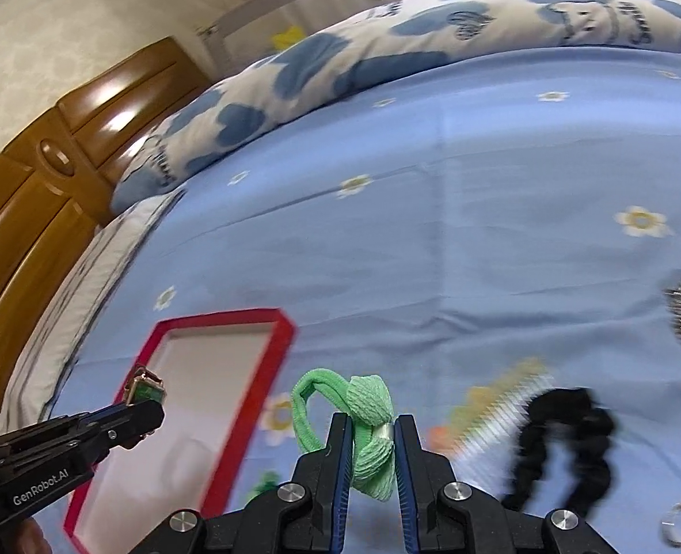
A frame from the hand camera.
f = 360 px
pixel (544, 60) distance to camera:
0.53 m
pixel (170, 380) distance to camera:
0.35 m
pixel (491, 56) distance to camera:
0.59 m
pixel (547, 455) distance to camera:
0.14 m
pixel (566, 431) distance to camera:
0.15 m
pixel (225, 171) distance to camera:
0.79 m
